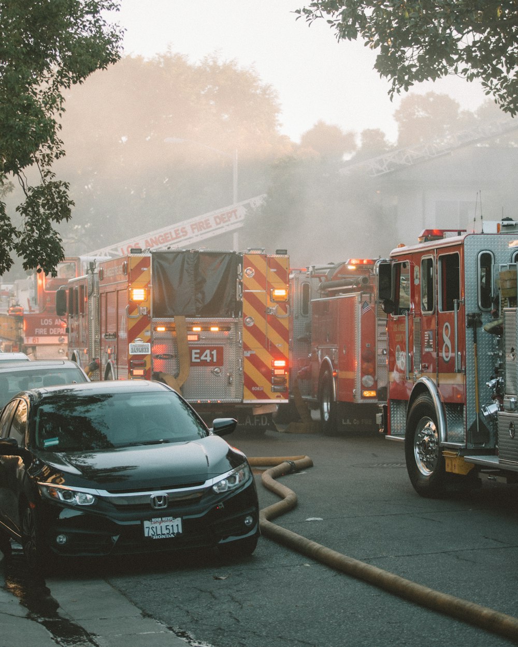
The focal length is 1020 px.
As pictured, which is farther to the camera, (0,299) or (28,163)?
(0,299)

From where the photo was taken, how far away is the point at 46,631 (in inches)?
228

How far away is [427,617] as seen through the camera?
587 centimetres

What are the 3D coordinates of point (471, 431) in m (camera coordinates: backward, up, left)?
(-9.78, -1.03, -2.03)

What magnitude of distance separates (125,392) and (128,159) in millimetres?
59631

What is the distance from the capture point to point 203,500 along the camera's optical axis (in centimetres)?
730

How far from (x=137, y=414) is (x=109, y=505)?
144 cm

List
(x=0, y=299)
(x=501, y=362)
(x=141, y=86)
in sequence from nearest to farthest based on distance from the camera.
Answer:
(x=501, y=362)
(x=0, y=299)
(x=141, y=86)

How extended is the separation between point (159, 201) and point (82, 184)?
18.0 ft

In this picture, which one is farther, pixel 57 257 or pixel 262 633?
pixel 57 257

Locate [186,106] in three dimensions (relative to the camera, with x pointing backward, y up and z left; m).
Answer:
(-68.12, 14.45, 4.82)

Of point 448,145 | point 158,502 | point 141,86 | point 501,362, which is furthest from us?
point 141,86

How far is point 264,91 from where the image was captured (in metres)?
70.8

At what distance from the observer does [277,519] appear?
9219mm

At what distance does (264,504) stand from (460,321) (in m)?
2.65

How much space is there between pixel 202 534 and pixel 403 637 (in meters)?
2.16

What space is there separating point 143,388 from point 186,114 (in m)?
61.2

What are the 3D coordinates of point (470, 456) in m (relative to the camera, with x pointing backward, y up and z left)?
(-9.65, -1.26, -1.99)

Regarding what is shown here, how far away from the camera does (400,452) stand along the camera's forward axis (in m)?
15.7

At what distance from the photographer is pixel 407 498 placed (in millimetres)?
10680

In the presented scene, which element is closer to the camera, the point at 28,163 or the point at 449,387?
the point at 449,387

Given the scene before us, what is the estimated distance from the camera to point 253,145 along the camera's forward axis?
6806 cm

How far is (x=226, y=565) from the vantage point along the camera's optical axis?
7496mm
